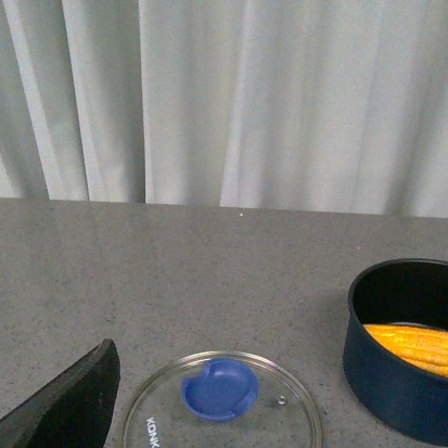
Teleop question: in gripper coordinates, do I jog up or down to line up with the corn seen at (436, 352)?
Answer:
down
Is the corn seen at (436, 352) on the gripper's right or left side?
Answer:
right
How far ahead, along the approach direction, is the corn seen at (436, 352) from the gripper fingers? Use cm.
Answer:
20.6
